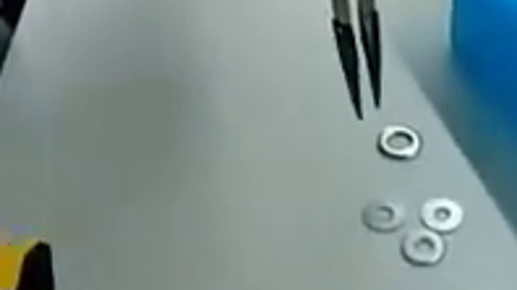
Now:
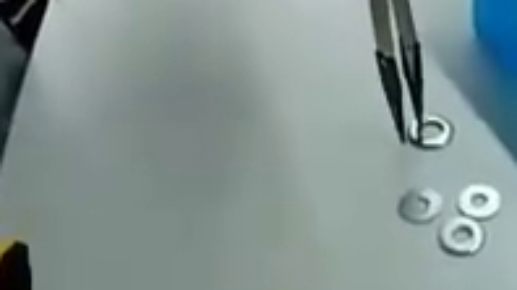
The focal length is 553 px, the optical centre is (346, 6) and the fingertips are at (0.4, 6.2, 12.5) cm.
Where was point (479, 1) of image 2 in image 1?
[457, 18]
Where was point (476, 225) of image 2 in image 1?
[438, 238]
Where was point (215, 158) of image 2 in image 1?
[186, 150]
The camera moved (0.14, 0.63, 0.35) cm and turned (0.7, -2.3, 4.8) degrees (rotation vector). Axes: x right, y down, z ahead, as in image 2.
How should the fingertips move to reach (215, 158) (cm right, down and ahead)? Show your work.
Same point in image 1: (186, 150)
Lens distortion: too large to triangulate
Depth ≈ 22.5 cm
Right of the camera ≈ -5.6 cm
Down from the camera ≈ 6.5 cm
From the fingertips = (right, down, depth) - fingertips = (-5.6, 6.5, 22.5) - (0.4, 6.2, 12.5) = (-6.0, 0.3, 10.0) cm
Would the fingertips close on that exact spot? no
